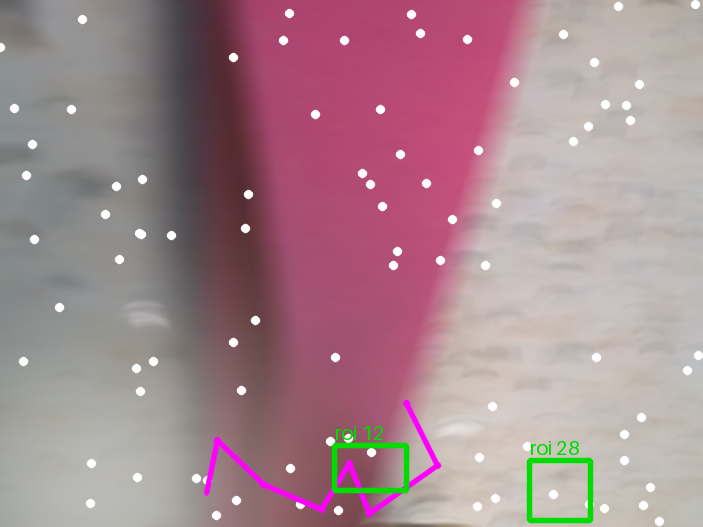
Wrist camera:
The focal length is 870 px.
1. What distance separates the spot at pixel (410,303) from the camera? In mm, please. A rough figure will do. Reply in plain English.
Around 85 mm.
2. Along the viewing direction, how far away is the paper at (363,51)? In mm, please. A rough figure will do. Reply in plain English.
The depth is 72 mm.
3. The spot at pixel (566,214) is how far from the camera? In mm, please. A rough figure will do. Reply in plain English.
Estimated at 106 mm.
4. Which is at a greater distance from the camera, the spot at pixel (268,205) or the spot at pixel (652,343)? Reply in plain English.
The spot at pixel (652,343) lies farther out.
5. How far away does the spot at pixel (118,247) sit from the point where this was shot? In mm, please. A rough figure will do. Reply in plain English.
64 mm from the camera.
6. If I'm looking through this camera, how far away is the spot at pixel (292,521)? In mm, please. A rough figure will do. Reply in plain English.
Depth: 81 mm.
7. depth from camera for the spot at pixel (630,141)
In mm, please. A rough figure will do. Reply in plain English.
Somewhere near 112 mm.
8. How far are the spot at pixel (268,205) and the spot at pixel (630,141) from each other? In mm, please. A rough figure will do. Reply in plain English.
The distance is about 62 mm.
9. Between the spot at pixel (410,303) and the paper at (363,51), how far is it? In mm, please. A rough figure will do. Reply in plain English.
Roughly 25 mm in a straight line.
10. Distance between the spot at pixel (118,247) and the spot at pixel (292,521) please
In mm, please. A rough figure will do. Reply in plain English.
Somewhere around 33 mm.
